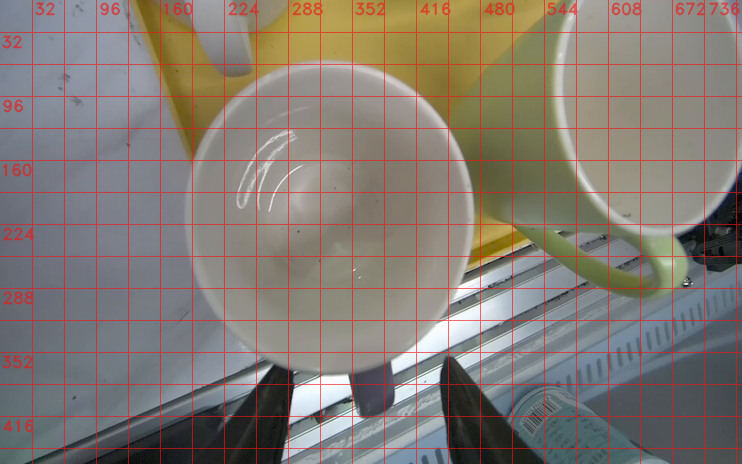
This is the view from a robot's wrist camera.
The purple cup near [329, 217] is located 8.6 cm from the end effector's fingertips.
